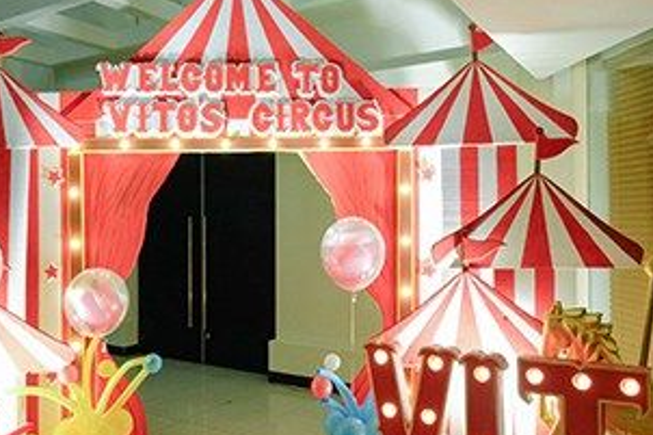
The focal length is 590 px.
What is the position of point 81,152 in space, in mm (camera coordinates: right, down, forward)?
(-1584, -416, 3684)

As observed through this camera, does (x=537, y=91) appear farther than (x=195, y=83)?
Yes

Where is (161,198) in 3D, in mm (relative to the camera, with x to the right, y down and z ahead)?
(-1796, -208, 6233)

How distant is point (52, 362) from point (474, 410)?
2125mm

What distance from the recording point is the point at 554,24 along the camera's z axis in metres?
3.04

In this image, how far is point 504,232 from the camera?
2999 mm

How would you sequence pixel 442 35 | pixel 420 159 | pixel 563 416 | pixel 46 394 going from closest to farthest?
pixel 563 416, pixel 46 394, pixel 420 159, pixel 442 35

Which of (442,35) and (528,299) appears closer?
(528,299)

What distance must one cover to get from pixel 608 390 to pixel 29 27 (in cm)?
486

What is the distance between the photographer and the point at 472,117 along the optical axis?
324 cm

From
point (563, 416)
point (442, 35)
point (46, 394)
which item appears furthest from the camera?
point (442, 35)

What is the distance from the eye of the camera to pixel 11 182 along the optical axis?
356cm

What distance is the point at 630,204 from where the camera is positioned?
385 cm

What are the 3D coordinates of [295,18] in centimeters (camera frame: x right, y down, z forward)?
(-21, -125, 372)

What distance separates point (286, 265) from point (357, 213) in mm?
1829

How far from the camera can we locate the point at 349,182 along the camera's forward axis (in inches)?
151

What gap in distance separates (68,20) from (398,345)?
3847mm

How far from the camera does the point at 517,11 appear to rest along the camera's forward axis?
2825 millimetres

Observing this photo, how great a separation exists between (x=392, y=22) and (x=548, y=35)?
1.86 metres

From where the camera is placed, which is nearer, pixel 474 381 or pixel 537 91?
pixel 474 381

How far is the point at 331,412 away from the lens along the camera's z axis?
12.2 feet

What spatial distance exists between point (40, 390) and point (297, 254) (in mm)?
2725

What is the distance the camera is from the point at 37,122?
3.39 m
